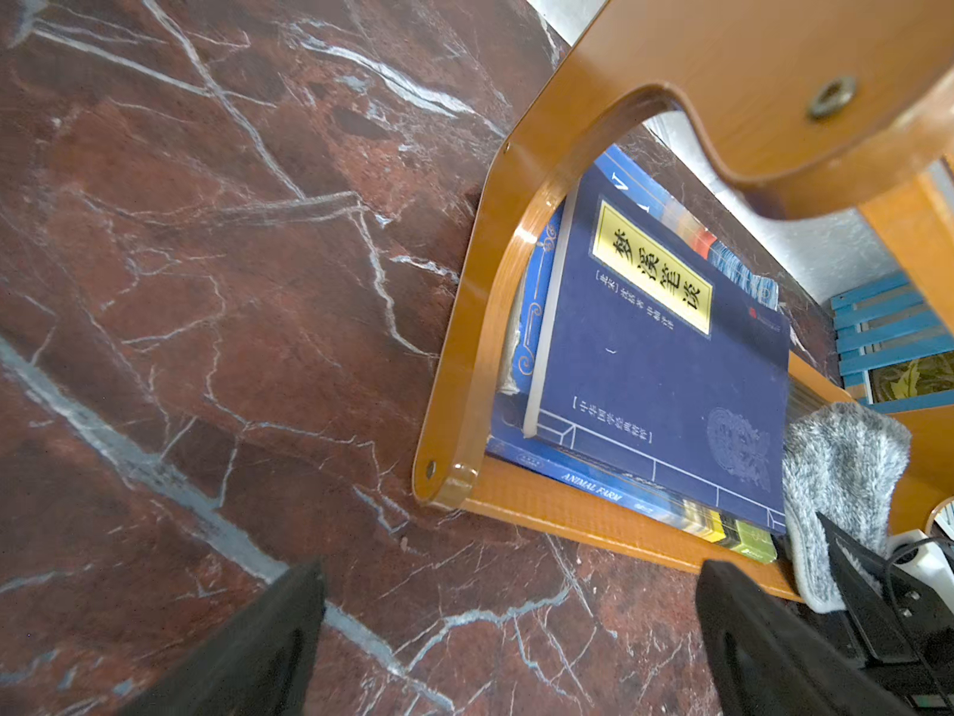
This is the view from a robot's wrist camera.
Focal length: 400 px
- fingers to the fluffy grey cloth at 848,448 forward along the gripper's pointing direction: 6.2 in
- hand lateral shift for the fluffy grey cloth at 848,448: 9.3 in right
